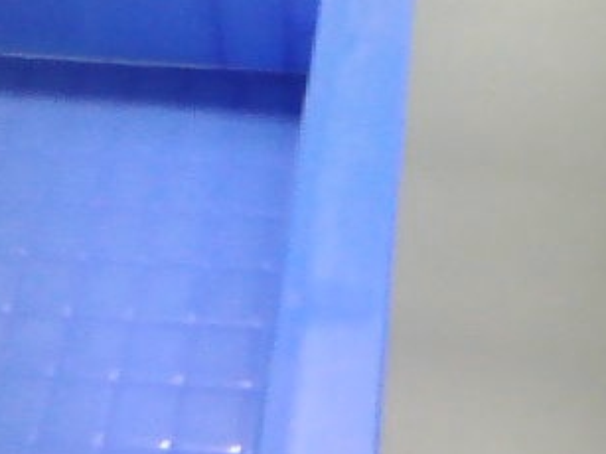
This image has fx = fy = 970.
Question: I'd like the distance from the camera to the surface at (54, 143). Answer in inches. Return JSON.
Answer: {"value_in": 13.5}

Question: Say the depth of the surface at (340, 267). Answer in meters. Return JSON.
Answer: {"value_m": 0.145}

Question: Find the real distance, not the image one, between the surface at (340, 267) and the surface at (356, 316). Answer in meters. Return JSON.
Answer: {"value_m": 0.008}

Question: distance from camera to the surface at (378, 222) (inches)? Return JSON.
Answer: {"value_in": 5.8}

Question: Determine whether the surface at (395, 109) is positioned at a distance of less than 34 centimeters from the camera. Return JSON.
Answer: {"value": true}

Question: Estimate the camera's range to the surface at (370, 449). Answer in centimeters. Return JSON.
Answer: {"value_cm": 12.5}

